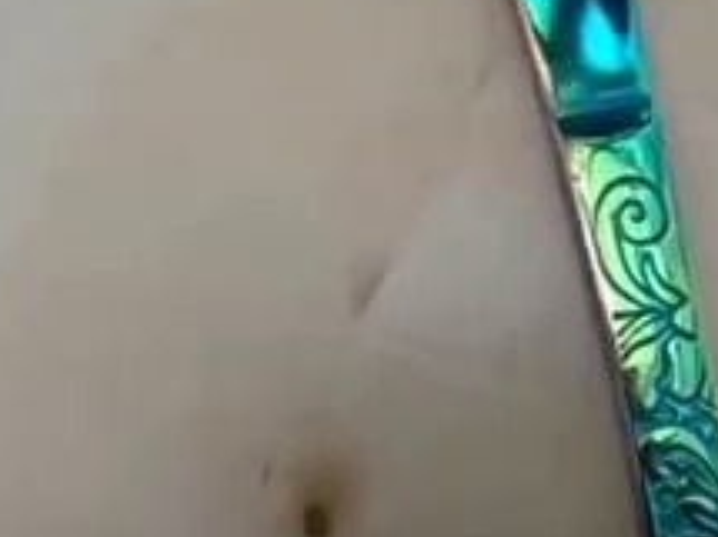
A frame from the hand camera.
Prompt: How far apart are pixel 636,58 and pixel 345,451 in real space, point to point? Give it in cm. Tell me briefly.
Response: 5.1cm

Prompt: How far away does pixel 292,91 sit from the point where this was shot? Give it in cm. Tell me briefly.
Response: Somewhere near 11.8cm.

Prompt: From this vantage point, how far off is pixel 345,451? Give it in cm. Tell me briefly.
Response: The camera is 11.2cm from pixel 345,451.

